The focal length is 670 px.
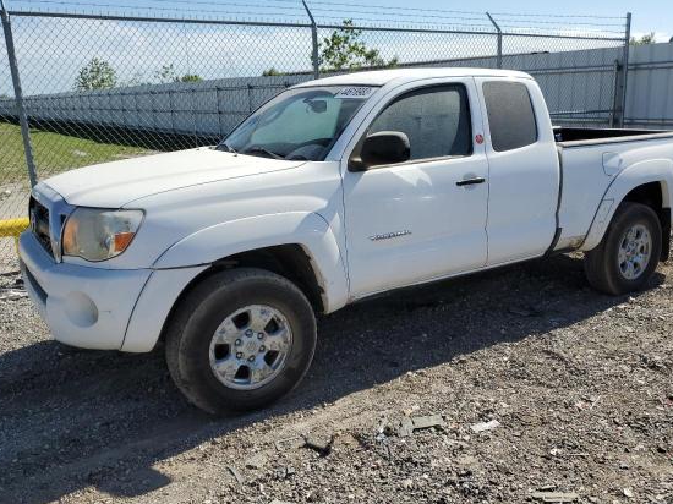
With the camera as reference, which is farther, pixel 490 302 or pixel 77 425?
pixel 490 302

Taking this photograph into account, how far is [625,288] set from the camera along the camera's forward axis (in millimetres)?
5792

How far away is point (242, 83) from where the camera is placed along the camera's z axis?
23.7 m

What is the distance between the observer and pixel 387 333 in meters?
5.10

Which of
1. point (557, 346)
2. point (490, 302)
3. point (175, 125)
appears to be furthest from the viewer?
point (175, 125)

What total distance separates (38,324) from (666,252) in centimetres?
553

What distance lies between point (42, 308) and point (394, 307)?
2.82m

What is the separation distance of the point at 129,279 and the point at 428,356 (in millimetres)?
2179

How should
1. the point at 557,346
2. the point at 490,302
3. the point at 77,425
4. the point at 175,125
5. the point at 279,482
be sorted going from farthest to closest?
the point at 175,125, the point at 490,302, the point at 557,346, the point at 77,425, the point at 279,482

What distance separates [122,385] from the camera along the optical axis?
14.4ft

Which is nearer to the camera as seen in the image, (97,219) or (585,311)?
(97,219)

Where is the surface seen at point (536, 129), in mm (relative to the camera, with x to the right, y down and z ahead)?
(1504, -924, 4998)

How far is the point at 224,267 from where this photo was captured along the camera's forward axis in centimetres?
395

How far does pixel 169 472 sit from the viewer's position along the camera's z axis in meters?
3.40

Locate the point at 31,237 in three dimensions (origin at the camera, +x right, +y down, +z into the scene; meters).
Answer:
(-1.91, -0.09, 4.25)

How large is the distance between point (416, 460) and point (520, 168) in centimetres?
238

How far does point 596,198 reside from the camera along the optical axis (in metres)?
5.30

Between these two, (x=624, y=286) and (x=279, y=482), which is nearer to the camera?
(x=279, y=482)

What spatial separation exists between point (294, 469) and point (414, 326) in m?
2.10

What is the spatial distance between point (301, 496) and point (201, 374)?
2.99 feet

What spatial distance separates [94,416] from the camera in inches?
158

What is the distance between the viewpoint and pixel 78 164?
60.3 feet

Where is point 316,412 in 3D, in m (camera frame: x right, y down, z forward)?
(-0.12, 0.94, 3.93)
